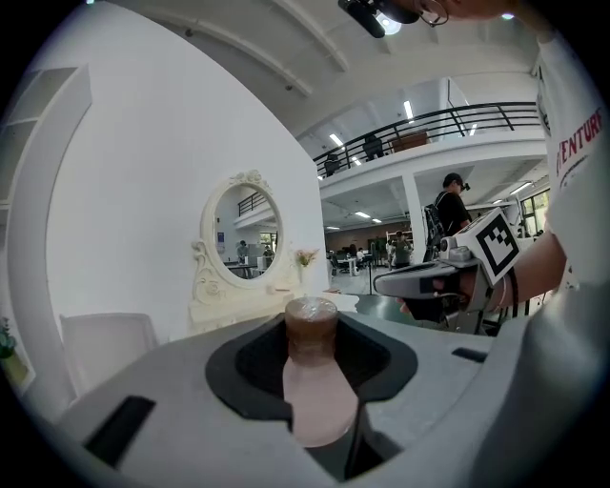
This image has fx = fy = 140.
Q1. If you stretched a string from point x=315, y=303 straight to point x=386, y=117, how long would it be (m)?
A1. Around 4.96 meters.

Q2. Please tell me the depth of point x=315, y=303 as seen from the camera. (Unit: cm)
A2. Depth: 9 centimeters.

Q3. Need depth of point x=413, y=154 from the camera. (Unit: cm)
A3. It's about 215 centimeters away.

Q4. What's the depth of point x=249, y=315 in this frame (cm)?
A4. Point x=249, y=315 sits about 70 centimeters away.

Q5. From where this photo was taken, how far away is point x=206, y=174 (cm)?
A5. It's about 64 centimeters away.

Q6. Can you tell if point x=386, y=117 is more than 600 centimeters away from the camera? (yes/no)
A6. No.

